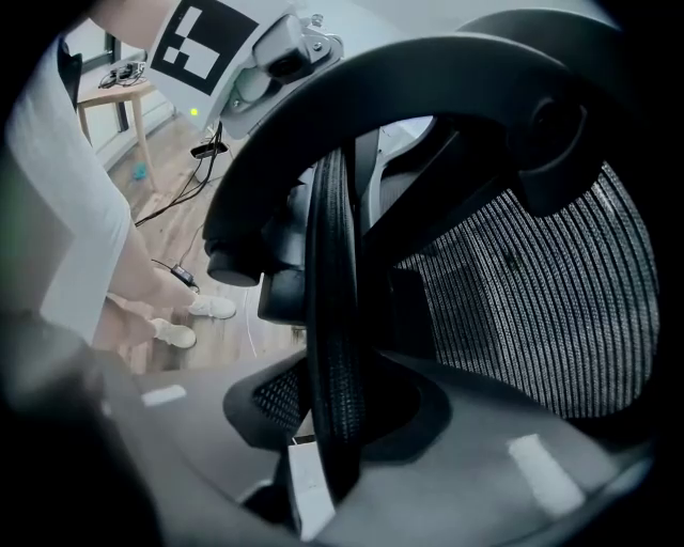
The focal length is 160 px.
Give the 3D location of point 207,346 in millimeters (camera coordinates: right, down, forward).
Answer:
(-687, 388, 633)

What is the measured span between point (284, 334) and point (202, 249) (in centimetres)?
71.4

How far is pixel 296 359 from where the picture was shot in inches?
3.01

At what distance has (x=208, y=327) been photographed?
2.205 feet

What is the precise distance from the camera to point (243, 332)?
754 mm

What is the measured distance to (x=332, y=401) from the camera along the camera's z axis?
6.7 cm

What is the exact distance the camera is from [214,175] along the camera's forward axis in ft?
3.064

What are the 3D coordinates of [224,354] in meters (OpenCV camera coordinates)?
(-0.605, 0.429, 0.664)

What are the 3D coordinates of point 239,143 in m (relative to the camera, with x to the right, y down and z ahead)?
(-1.032, -1.267, 1.203)

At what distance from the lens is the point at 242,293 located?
32.57 inches

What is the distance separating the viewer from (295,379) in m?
0.072

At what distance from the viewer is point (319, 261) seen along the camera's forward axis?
3.40 inches

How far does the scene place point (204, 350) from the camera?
616 millimetres

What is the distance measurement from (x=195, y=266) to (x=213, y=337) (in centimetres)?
41.2

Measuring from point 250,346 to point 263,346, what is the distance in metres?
0.069

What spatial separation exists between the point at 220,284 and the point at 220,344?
1.069 ft
